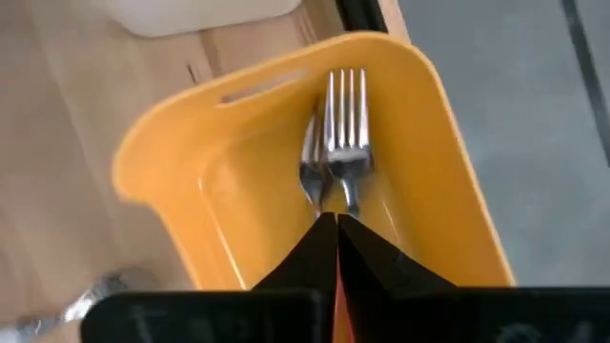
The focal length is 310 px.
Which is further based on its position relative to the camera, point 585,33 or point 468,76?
point 585,33

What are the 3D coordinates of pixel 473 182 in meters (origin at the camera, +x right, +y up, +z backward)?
(0.076, -0.005, -0.143)

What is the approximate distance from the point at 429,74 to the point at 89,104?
0.192 m

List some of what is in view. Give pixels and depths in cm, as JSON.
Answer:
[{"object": "forks", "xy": [335, 143], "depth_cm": 17.8}]

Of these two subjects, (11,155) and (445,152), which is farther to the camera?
(11,155)

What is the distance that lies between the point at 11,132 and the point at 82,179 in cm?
4.6

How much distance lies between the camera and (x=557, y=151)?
116.1cm

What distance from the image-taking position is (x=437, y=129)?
0.151 meters

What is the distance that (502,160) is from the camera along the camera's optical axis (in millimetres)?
1128

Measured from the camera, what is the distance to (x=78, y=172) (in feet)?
0.602

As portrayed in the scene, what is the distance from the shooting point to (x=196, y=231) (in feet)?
0.563

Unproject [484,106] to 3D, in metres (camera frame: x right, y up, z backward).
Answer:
(0.627, 0.236, -1.108)

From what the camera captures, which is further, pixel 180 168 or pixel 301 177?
pixel 301 177

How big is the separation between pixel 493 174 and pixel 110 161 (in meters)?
1.227

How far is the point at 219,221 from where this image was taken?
19.5 cm

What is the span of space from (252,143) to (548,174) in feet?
4.390

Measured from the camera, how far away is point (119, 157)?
0.375 ft

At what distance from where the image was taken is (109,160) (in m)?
0.187
